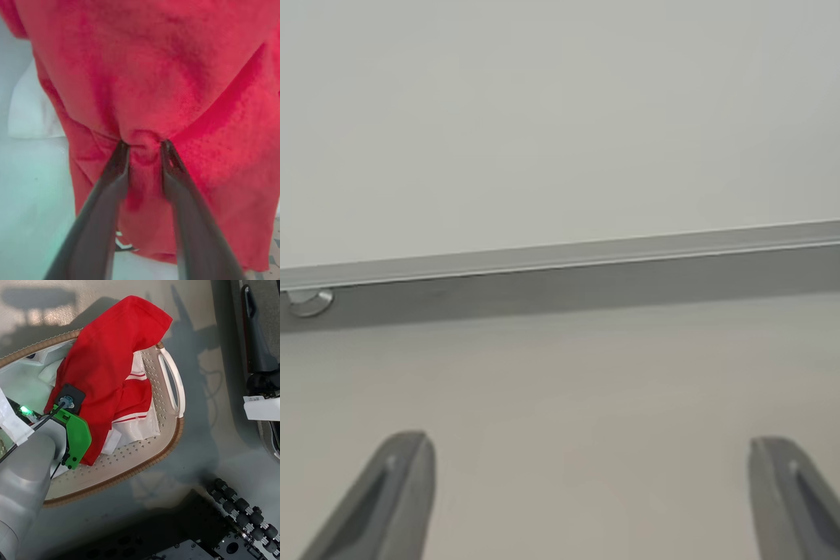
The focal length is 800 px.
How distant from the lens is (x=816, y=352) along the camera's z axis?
0.558 m

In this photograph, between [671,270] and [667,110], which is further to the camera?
[671,270]

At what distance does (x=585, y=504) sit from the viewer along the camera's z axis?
0.480m

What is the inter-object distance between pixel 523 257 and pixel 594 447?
16.0 cm

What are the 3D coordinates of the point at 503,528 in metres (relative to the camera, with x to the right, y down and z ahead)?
(-0.034, 0.154, 0.474)

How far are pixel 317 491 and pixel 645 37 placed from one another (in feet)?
1.172

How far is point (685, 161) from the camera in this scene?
21.45 inches

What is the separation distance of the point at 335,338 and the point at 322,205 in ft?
0.422

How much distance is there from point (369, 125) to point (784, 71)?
263 millimetres

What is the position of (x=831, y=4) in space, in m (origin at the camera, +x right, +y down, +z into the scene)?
(0.157, -0.157, 0.476)

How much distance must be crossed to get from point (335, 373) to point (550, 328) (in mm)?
172

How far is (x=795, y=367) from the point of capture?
54.8 cm

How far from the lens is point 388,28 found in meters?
0.488

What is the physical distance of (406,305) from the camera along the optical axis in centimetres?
67.0

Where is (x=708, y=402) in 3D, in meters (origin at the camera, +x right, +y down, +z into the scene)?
(0.103, 0.084, 0.535)

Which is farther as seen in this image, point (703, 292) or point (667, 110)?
point (703, 292)

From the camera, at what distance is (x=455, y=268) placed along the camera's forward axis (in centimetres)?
60.4

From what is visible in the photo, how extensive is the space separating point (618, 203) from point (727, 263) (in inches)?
5.25

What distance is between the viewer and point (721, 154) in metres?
0.539

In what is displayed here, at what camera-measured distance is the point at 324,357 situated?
631mm
